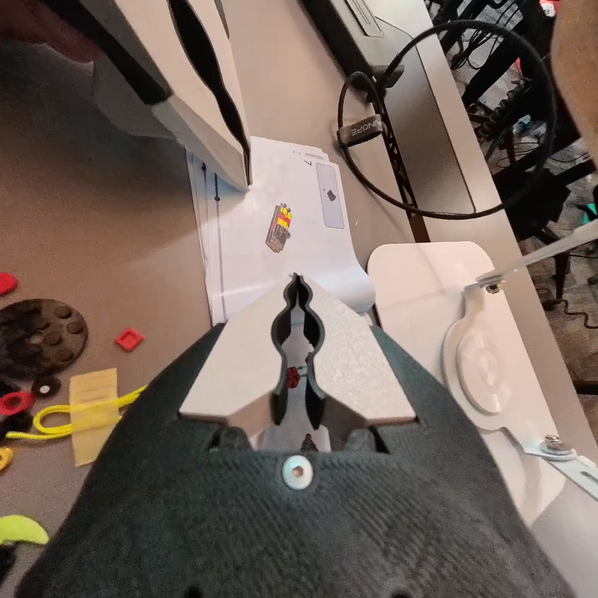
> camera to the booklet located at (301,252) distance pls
17 centimetres
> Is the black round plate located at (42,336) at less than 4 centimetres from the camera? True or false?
false
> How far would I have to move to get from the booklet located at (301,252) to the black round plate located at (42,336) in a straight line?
13 centimetres
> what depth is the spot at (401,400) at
7 centimetres
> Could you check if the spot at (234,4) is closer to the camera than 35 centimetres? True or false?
true
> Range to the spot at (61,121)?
13 centimetres
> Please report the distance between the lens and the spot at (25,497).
9 centimetres
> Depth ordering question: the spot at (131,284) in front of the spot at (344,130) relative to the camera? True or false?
true
